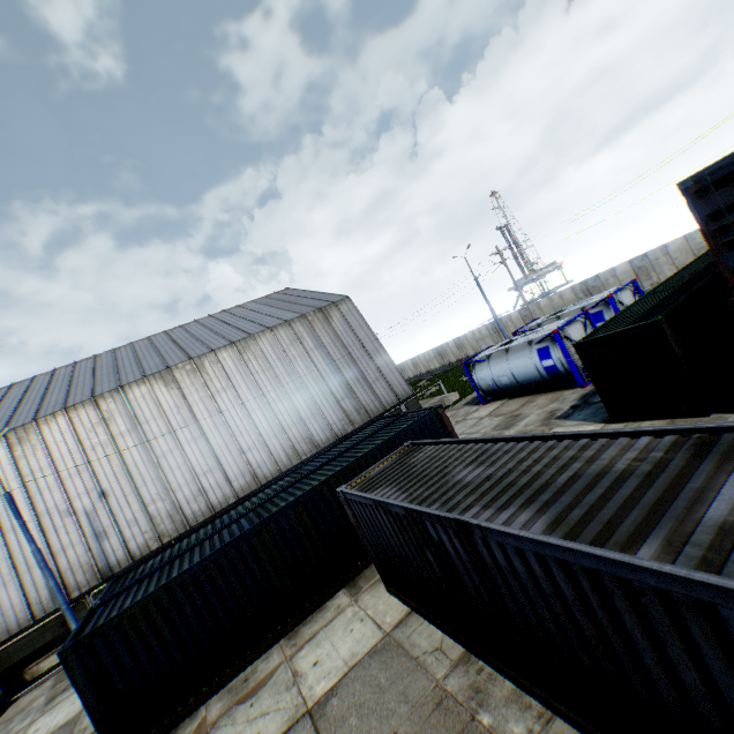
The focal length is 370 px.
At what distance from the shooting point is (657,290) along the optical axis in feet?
48.5

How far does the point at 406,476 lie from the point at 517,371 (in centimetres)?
1387

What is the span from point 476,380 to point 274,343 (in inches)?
565

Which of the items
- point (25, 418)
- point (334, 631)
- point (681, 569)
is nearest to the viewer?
point (681, 569)

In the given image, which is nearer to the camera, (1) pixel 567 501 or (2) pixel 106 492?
(1) pixel 567 501

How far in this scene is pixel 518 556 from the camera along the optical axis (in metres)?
4.41

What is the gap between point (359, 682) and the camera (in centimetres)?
733

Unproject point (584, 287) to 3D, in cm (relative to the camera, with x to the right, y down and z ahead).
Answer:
(1880, -680, 3203)

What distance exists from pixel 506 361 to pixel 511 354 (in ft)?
1.79

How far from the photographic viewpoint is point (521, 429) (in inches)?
633

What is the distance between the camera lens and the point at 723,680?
288 cm

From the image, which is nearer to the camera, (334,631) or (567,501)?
(567,501)

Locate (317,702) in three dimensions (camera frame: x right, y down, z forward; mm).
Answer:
(-986, 6707, 7368)

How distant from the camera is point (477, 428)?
63.4ft

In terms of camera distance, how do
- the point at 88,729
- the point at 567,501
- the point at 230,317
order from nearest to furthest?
1. the point at 567,501
2. the point at 88,729
3. the point at 230,317

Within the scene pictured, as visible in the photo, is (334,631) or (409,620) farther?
(334,631)

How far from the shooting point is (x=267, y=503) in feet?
41.6

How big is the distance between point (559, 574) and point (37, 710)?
1951cm

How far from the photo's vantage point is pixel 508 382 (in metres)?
20.9

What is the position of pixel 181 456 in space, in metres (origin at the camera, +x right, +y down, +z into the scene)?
(-11.14, 5.39, 22.12)

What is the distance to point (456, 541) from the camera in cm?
551

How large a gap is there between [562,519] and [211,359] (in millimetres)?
24553

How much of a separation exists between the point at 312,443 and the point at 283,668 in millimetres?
16139
